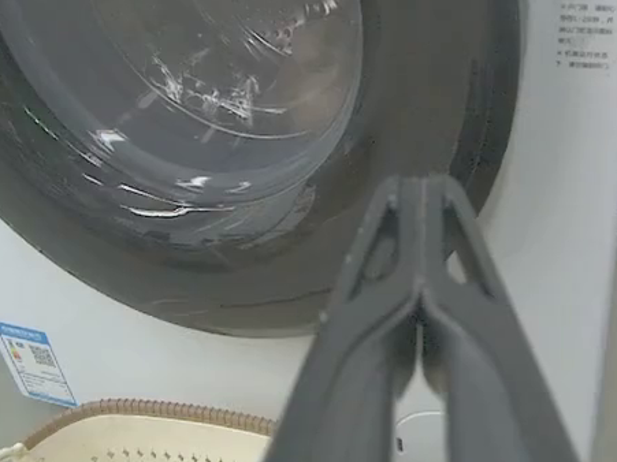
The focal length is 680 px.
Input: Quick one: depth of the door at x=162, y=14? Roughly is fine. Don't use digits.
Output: Five hundred two millimetres
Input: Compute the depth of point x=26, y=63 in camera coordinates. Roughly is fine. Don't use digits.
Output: Five hundred forty-three millimetres
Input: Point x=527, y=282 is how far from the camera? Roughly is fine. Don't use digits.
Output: Four hundred fifty-three millimetres
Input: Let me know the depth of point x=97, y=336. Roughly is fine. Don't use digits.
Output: Six hundred ninety-two millimetres
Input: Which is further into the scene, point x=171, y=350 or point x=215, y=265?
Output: Point x=171, y=350
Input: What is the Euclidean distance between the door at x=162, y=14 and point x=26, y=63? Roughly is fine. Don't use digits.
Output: One hundred twenty-one millimetres
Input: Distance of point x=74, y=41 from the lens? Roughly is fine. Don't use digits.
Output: Five hundred forty-six millimetres
